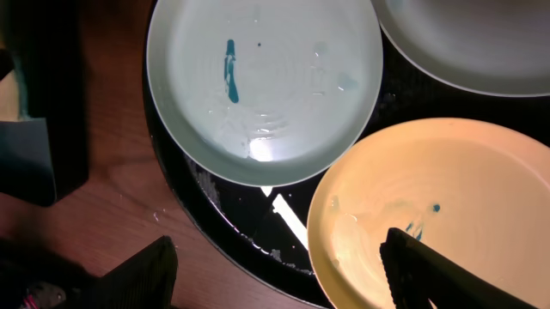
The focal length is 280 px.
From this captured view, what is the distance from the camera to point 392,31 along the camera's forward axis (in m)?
0.181

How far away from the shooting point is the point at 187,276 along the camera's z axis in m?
0.323

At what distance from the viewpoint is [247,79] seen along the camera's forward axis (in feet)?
0.750

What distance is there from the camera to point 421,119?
0.616 ft

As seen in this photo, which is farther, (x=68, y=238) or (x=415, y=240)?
(x=68, y=238)

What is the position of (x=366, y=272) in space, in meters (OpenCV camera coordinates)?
(0.081, 0.103, 0.239)

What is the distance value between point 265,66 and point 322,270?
0.578 feet

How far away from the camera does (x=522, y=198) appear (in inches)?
7.56

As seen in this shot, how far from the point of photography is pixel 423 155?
0.672 ft

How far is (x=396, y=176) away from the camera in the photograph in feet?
0.703

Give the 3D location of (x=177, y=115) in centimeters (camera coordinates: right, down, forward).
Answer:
(-8.5, -3.4, 24.9)

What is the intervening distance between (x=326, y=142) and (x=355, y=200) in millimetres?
53

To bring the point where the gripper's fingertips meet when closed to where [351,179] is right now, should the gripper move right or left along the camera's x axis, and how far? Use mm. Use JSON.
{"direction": "right", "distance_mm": 63}

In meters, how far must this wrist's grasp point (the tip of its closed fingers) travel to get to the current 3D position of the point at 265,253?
0.188

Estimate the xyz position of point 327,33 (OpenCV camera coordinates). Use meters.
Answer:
(0.040, -0.088, 0.202)

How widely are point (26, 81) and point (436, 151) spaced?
327 mm

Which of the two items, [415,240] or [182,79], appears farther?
[182,79]

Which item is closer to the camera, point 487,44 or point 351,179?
point 487,44

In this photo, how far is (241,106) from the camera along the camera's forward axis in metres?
0.237

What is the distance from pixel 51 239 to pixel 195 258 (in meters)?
0.233

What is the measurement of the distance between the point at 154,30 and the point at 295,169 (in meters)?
0.160

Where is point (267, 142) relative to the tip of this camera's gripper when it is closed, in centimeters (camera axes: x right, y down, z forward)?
(-0.4, -4.4, 14.4)

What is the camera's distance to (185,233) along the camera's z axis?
0.306 meters

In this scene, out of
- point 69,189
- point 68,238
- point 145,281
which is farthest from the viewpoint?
point 68,238

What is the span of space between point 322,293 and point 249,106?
18.3 cm

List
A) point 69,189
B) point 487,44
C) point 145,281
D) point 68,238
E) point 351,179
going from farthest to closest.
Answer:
point 68,238 > point 69,189 > point 351,179 > point 487,44 > point 145,281

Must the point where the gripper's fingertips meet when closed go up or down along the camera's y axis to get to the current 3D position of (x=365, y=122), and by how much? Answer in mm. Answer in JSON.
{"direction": "up", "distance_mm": 57}
